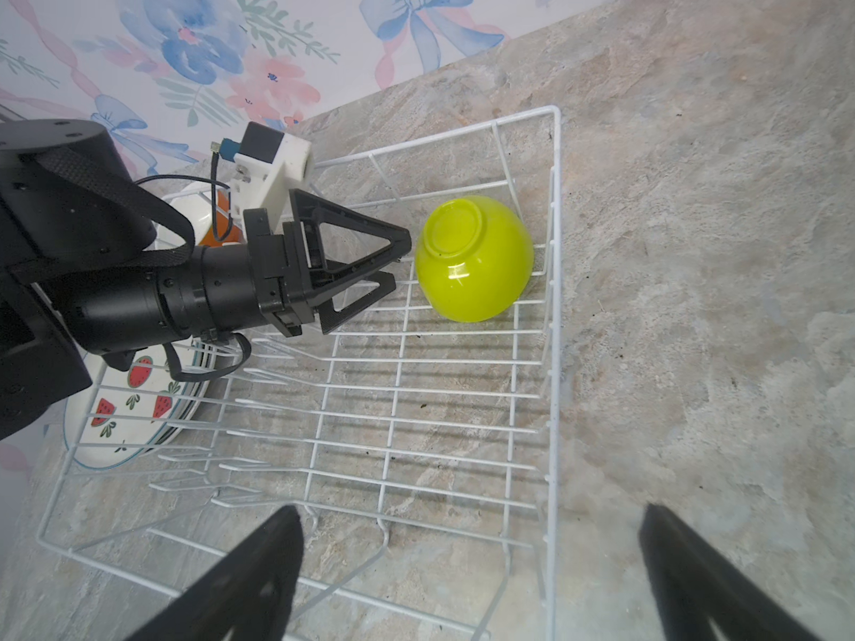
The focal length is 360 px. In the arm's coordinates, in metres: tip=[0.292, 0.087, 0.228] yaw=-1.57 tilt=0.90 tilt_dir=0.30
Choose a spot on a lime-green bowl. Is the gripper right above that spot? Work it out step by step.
Lime-green bowl: pixel (474, 258)
Where the gripper would land: (562, 490)
Gap right in the image: about -0.043 m
Gap up in the image: about 0.158 m
Image right, in the arm's axes = (cos(yaw), sin(yaw)) = (cos(-1.57), sin(-1.57)) = (0.001, -1.000)
Image up, in the arm's axes = (-sin(yaw), cos(yaw)) = (1.000, 0.001)
Move = gap right * image right + gap up * image up = -0.043 * (0.001, -1.000) + 0.158 * (1.000, 0.001) = (0.158, 0.043) m
Target = tip + move = (0.292, 0.087) + (0.158, 0.043) = (0.450, 0.130) m
Distance to move = sqrt(0.158^2 + 0.043^2) = 0.164 m
Lined up (within 0.02 m)? 0.164 >= 0.02, so no
